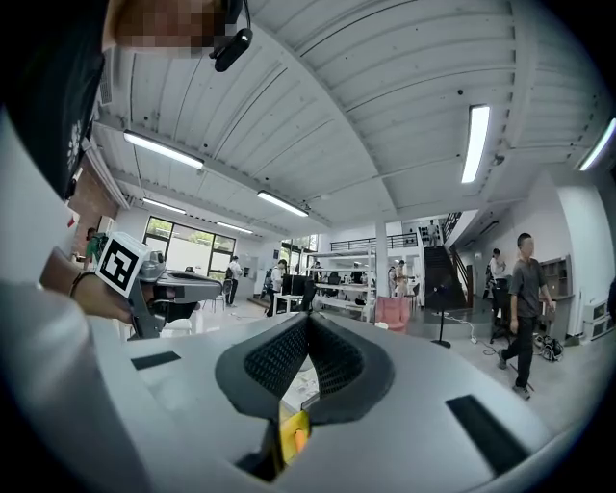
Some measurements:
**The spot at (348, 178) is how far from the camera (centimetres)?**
About 240 centimetres.

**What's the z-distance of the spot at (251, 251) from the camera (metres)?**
About 5.87 metres.

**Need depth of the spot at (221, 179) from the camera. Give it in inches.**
About 102 inches.

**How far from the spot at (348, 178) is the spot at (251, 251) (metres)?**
About 4.88 metres.

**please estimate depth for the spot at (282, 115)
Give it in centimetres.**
About 134 centimetres.

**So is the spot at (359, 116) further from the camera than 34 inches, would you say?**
Yes.

